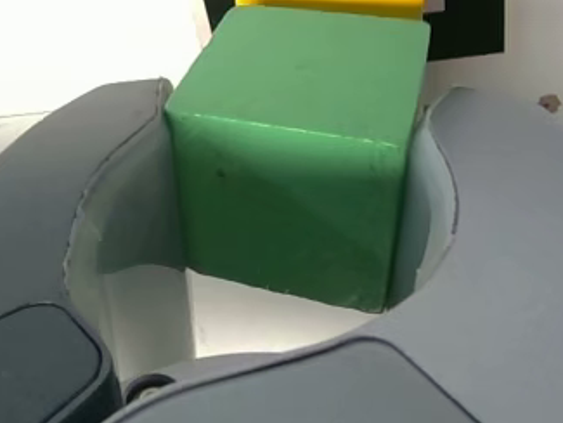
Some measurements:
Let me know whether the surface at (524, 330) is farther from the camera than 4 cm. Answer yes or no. Yes.
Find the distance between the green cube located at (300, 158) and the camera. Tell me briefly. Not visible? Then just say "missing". About 10.5 cm from the camera.
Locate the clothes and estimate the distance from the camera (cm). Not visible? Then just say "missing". missing
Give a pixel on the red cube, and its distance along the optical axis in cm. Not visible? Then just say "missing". missing
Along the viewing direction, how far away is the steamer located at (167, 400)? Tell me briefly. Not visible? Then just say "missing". missing
